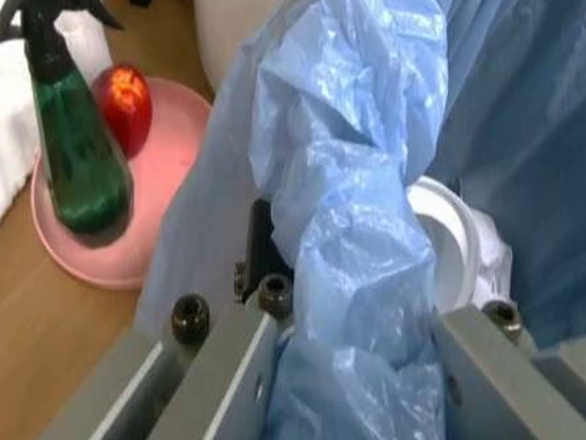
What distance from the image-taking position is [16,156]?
42.8 cm

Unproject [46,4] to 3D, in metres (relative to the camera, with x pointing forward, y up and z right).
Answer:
(0.290, 0.115, -0.176)

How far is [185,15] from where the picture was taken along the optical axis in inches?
23.27

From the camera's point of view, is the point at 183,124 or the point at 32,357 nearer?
the point at 32,357

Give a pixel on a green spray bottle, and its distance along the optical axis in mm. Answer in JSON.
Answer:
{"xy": [77, 146], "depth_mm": 367}

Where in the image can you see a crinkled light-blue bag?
[364,200]

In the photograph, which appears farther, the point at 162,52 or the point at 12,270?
the point at 162,52

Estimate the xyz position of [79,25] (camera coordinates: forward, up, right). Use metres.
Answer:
(0.428, 0.153, -0.223)

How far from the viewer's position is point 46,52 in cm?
30.6

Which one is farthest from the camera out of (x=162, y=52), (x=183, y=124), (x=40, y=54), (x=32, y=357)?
(x=162, y=52)

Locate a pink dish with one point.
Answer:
(148, 252)

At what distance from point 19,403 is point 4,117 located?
0.204 meters

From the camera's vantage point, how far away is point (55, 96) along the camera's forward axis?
0.332m

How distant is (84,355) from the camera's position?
399 millimetres

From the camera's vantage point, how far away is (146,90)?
45.2cm

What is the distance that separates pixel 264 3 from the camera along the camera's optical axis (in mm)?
397

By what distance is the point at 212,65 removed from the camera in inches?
20.13

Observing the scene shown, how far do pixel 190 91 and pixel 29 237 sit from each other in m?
0.209

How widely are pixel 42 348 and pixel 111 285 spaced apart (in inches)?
2.94

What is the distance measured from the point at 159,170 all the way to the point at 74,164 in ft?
0.372
